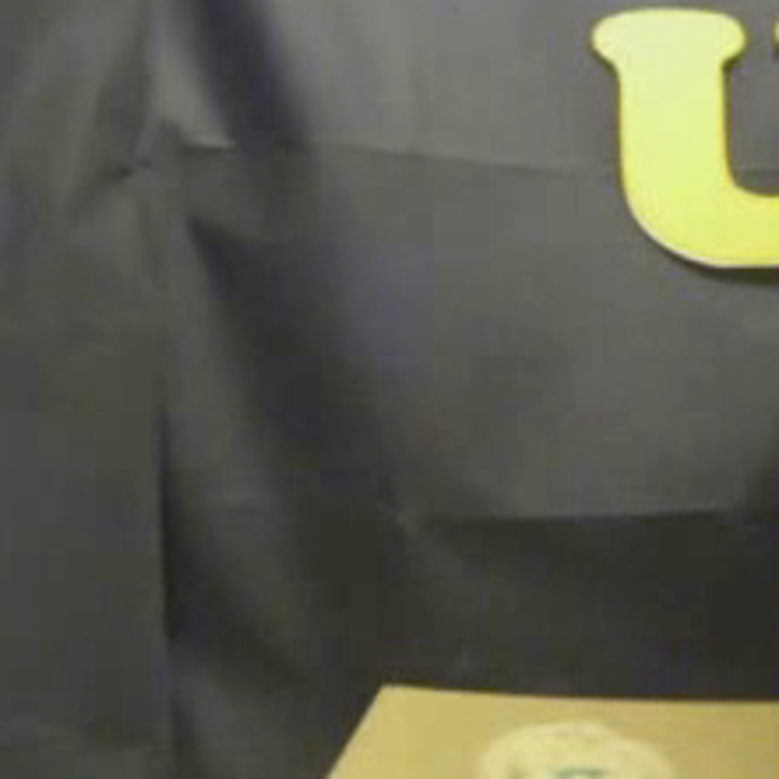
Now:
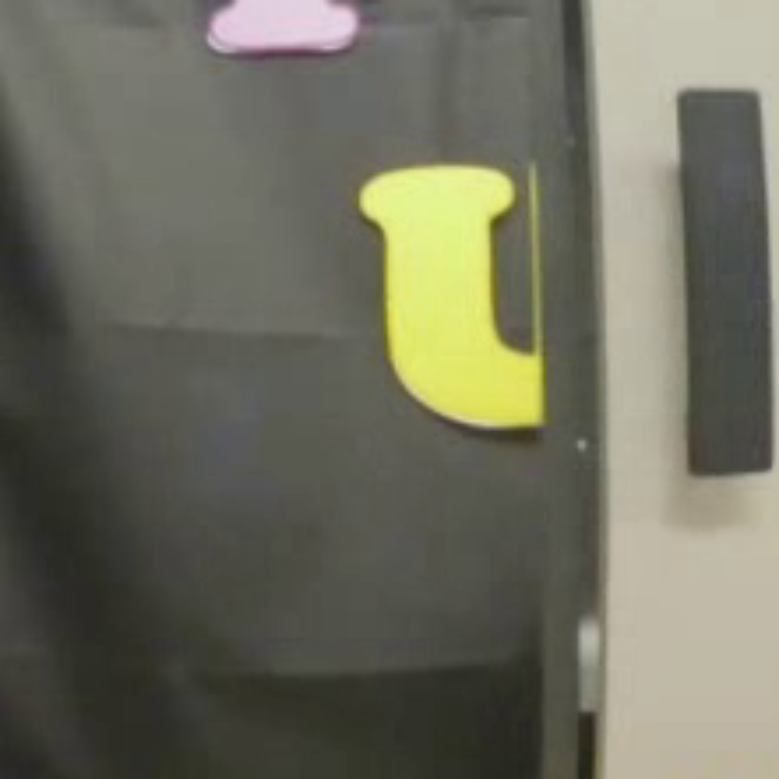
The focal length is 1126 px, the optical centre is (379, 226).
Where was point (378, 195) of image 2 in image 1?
[611, 35]
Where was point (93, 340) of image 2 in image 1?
[330, 173]
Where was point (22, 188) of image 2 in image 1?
[257, 19]
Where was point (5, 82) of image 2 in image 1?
out of view
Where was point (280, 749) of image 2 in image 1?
[509, 596]
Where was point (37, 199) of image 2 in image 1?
[272, 30]
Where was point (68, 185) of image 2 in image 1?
[304, 17]
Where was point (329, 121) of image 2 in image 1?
out of view
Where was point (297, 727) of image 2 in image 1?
[528, 573]
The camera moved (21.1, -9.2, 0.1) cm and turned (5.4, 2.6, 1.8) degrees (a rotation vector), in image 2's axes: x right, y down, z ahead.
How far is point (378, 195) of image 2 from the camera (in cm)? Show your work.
In image 1: (611, 35)
Lens distortion: too large to triangulate
Depth by eye ≈ 129.0 cm
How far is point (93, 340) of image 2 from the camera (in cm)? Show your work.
In image 1: (330, 173)
Lens distortion: too large to triangulate
Depth by eye ≈ 122.5 cm
